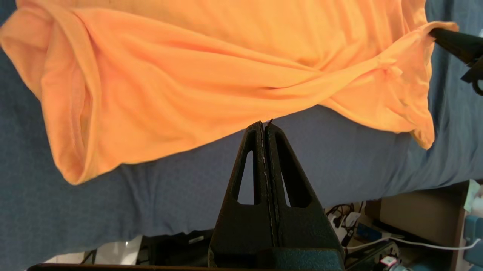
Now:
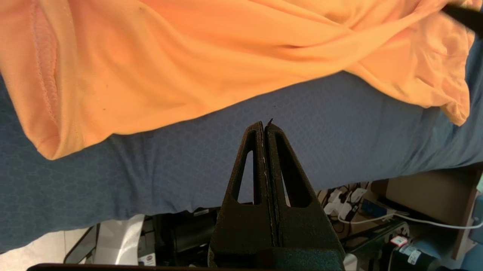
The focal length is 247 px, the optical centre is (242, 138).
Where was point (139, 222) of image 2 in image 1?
[135, 252]
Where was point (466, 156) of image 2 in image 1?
[445, 176]
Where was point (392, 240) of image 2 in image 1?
[382, 260]
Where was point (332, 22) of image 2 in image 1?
[304, 67]
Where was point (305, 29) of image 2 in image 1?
[280, 73]
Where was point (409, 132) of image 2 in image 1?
[385, 155]
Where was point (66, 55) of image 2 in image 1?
[92, 105]
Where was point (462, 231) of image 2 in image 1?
[456, 252]
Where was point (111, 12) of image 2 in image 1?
[126, 70]
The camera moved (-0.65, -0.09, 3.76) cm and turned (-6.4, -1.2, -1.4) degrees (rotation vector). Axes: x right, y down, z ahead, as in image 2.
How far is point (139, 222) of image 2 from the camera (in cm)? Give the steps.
Match in image 1: (135, 252)
Lens distortion: small
Corrected for the turn = (135, 252) rotated by (6.4, 1.2, 1.4) degrees = (143, 217)
Disparity in y = 217 - 222 = -5 px, too small to triangulate
Estimated depth ≈ 53.2 cm
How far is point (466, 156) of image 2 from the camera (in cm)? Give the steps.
Match in image 1: (445, 176)
Lens distortion: small
Corrected for the turn = (445, 176) rotated by (6.4, 1.2, 1.4) degrees = (451, 154)
Disparity in x = 451 - 466 = -15 px
Pixels from centre = 451 - 242 = 209 px
Depth = (focal length × move right - pixels from centre × move ahead) / disparity = (247 × (-0.65) - 209 × 3.76) / (-15) = (-160.55 - 785.84) / (-15) = -946.39 / (-15) = 63.1 cm
